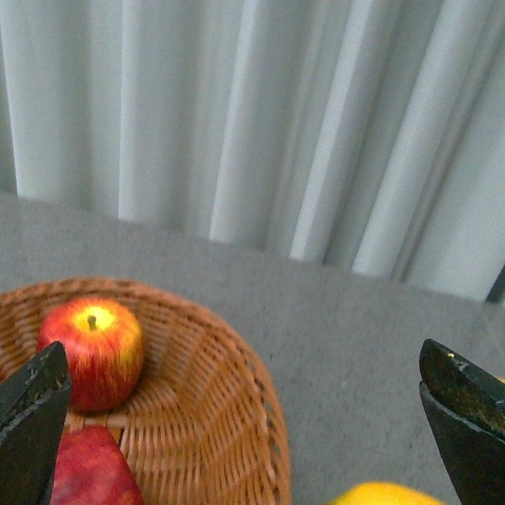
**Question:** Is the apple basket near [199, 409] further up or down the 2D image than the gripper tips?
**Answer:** Down

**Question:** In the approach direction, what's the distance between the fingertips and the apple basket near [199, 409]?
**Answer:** Approx. 12.2 cm

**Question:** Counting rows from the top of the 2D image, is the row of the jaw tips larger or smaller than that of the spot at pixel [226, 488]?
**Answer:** Smaller

